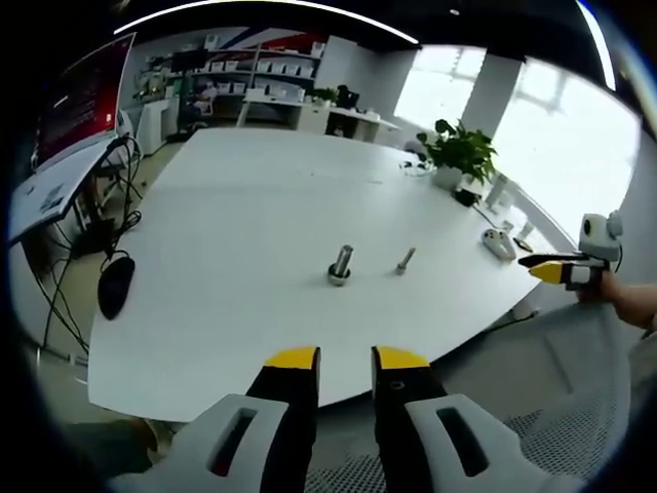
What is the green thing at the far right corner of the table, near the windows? It is a leafy potted plant.
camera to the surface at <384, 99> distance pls 4598 millimeters
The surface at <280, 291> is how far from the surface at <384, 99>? 5978 millimeters
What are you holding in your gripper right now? Nothing, the jaws are empty.
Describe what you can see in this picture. An open gripper with yellow-tipped jaws faces a white table with two metal bolt-like pieces on it, in a bright room with a potted plant, shelves and large windows, while another gripper is held up at the right.
